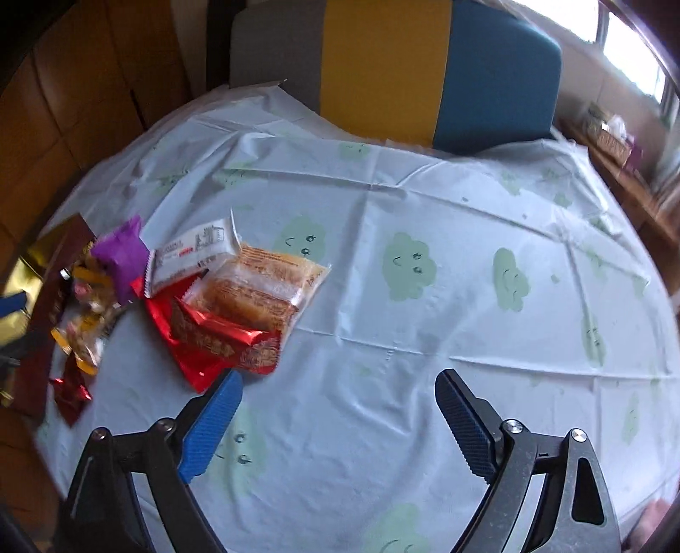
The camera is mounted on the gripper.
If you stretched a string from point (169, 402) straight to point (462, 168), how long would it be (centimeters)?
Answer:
39.8 cm
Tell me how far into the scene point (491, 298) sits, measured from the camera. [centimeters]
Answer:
19.0 cm
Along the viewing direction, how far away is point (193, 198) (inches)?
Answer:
10.1 in
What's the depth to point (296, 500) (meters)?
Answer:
0.121 m
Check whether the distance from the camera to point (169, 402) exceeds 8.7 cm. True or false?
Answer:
true
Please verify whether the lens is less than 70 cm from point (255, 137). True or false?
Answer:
true
